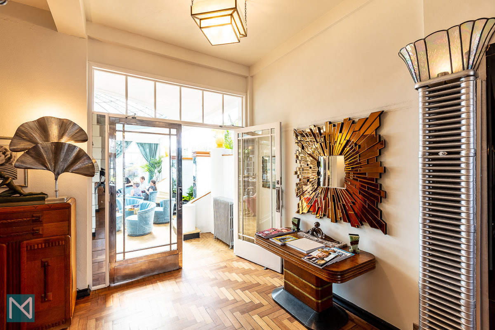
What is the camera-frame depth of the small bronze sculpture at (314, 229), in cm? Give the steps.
Edge pixels: (306, 232), (323, 232)
True size across the view ≈ 20.0 cm
Apparent size = 323 − 306 = 17 px
Focal length ≈ 230 px
Distance = focal length × true size ÷ apparent size = 230 × 20.0 ÷ 17 = 270.6 cm
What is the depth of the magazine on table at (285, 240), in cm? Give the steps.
Edge pixels: (273, 241), (297, 237)
True size across the view ≈ 28.3 cm
Apparent size = √((297 − 273)² + (241 − 237)²) = 24 px
Distance = focal length × true size ÷ apparent size = 230 × 28.3 ÷ 24 = 271.2 cm
